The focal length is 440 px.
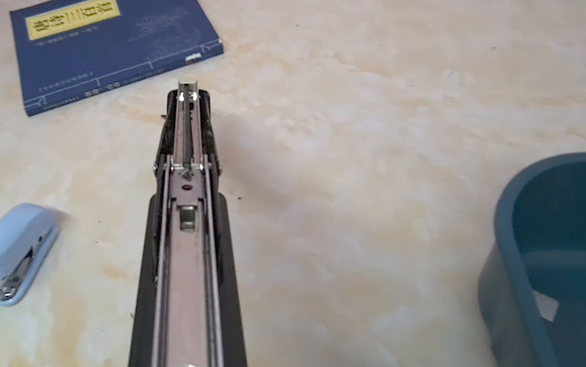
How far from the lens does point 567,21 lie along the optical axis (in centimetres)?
43.4

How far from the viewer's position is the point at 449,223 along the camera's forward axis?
300mm

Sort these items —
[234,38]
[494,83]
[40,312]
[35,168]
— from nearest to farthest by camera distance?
[40,312] → [35,168] → [494,83] → [234,38]

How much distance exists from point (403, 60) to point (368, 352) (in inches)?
9.37

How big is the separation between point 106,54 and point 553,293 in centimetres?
36.0

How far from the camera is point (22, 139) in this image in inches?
12.92

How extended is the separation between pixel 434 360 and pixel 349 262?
6.2cm

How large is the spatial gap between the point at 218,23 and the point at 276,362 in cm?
31.2

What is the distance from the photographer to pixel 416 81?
1.250 ft

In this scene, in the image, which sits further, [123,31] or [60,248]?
[123,31]

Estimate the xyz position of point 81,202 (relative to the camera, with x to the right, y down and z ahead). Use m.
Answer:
(-0.153, 0.013, 0.294)

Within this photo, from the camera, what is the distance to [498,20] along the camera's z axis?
434 millimetres

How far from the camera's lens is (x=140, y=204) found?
0.295m

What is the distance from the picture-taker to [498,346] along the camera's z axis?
0.237 metres

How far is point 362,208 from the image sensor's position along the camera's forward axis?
30.2 cm

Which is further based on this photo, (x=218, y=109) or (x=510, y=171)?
(x=218, y=109)

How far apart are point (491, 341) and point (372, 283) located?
59mm

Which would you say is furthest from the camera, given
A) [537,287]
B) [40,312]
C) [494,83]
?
[494,83]

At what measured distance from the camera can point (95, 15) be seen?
1.334 ft

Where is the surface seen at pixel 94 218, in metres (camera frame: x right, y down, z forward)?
(-0.139, 0.023, 0.286)

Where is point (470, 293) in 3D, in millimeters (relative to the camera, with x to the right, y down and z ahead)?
(91, 56, 272)

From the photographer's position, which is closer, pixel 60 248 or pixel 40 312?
pixel 40 312

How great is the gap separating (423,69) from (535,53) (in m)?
0.085
